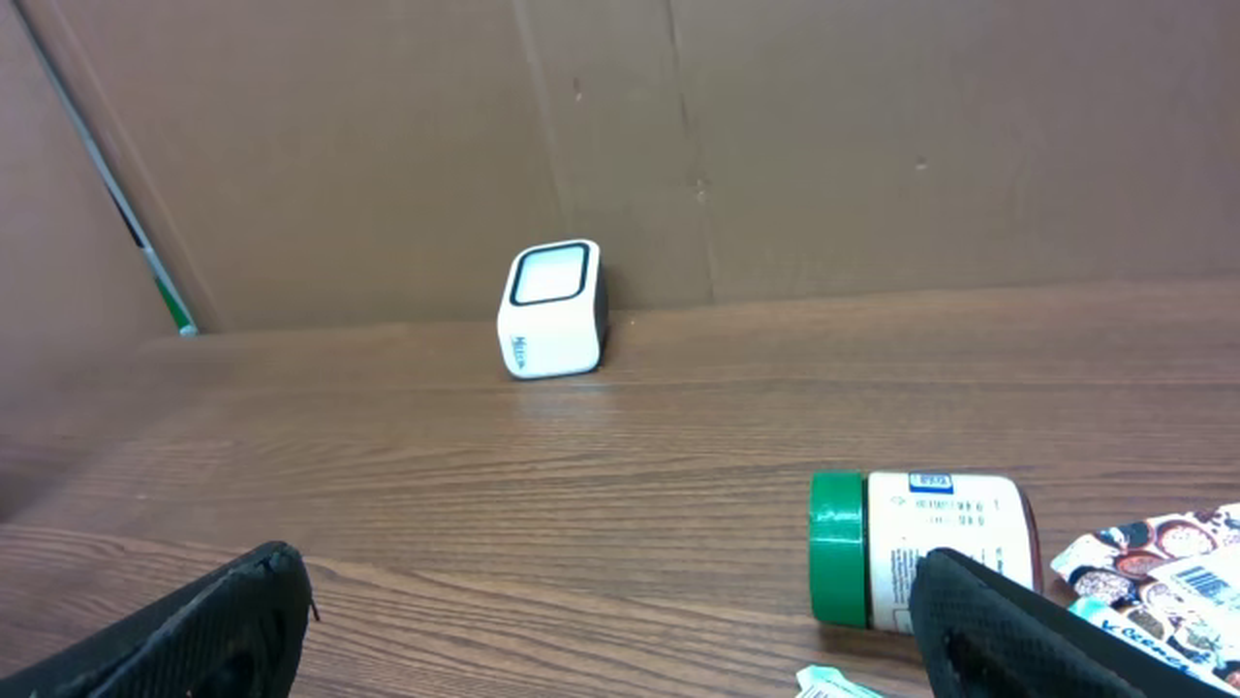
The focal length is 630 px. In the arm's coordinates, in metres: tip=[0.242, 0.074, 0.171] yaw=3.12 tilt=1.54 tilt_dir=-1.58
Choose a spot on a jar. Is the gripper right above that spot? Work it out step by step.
Jar: pixel (888, 514)
Spot straight below the gripper: below the picture
Error right in the picture ≈ 0.088 m
Error up in the picture ≈ 0.131 m
Picture right, in the arm's axes = (cos(yaw), sin(yaw)) = (cos(3.12), sin(3.12)) = (-1.000, 0.022)
Picture up, in the arm's axes = (-sin(yaw), cos(yaw)) = (-0.022, -1.000)
Move = error right × picture right + error up × picture up = 0.088 × (-1.000, 0.022) + 0.131 × (-0.022, -1.000) = (-0.091, -0.129) m
New position = tip + move = (0.242, 0.074) + (-0.091, -0.129) = (0.151, -0.055) m
Distance to move = √((-0.091)² + (-0.129)²) = 0.158 m
Lined up (within 0.02 m)? 0.158 ≥ 0.02, so no
